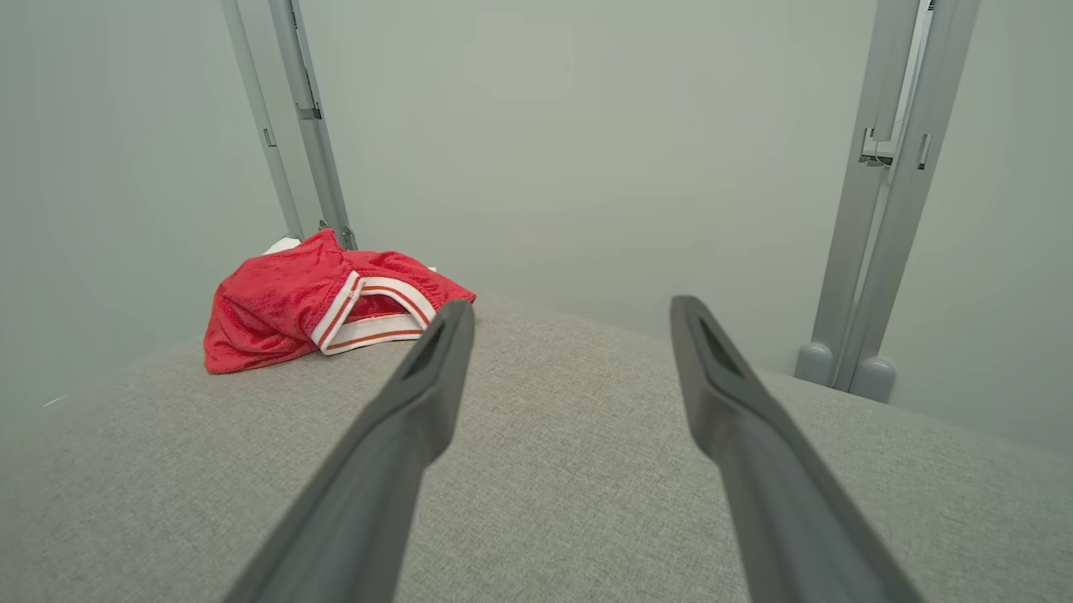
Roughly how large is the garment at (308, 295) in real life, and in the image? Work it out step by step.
Physical size ≈ 18.2 cm
Endpoints: (211, 314), (433, 271)
Size in the image = √((433 − 211)² + (314 − 271)²) = 226 px
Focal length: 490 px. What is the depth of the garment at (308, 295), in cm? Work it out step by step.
Depth = focal length × physical size / size in the image = 490 × 18.2 / 226 = 39.5 cm
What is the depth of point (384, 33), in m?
0.837
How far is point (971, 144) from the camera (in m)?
0.458
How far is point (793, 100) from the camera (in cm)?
53.0
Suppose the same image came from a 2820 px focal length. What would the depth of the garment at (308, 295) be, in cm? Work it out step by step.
Depth = focal length × physical size / size in the image = 2820 × 18.2 / 226 = 227.1 cm
